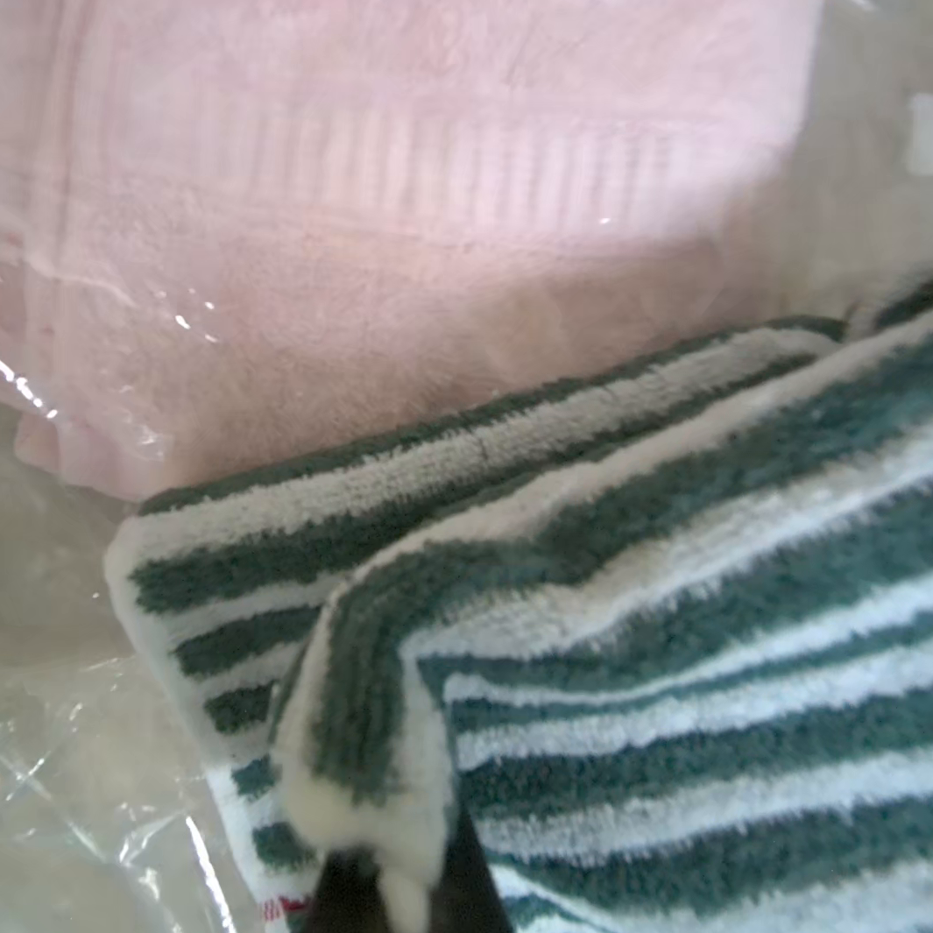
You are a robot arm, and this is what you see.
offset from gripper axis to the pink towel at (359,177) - Left 1.0 cm / up 7.9 cm
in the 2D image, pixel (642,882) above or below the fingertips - Below
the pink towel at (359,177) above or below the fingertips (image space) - Above
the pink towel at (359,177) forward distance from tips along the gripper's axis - 6.3 cm
